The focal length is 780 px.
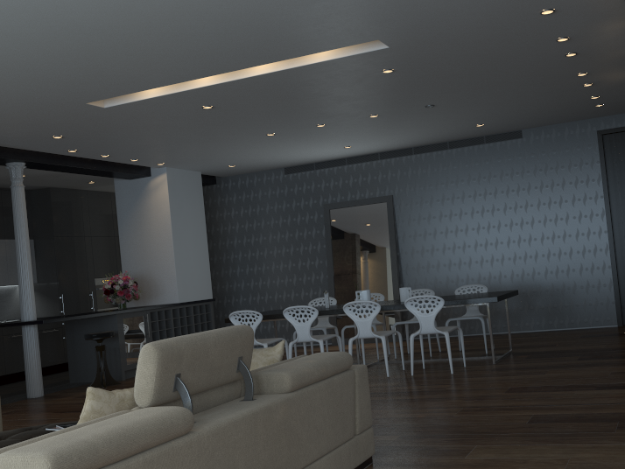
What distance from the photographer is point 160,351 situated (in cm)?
315

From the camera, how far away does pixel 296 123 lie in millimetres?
9451

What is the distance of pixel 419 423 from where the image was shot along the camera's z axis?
557 cm

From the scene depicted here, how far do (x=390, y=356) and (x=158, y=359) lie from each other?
282 inches

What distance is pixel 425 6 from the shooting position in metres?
5.58

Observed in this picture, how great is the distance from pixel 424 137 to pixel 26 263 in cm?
565

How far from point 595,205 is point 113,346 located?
7006 millimetres

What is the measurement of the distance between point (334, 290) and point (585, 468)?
861cm

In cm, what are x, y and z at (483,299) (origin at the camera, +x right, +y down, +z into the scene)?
(184, 70, 823)

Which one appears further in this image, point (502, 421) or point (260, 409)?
point (502, 421)

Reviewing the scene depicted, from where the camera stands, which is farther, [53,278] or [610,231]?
[53,278]

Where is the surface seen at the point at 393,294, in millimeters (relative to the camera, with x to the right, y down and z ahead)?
(1265, 936, 12046)

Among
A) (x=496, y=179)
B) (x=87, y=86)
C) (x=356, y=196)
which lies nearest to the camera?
(x=87, y=86)

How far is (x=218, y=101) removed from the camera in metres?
7.97

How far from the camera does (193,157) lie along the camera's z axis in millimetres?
11280

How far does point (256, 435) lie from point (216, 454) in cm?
32

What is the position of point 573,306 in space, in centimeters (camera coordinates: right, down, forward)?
(379, 105, 1103)

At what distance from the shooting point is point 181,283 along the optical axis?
39.1ft

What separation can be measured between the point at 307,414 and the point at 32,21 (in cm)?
324

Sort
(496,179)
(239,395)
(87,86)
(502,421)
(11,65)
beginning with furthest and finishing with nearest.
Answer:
(496,179) > (87,86) > (11,65) > (502,421) > (239,395)

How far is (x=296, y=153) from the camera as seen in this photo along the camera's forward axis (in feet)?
38.4

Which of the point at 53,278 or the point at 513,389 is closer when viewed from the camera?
the point at 513,389

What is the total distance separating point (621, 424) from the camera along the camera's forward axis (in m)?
4.85
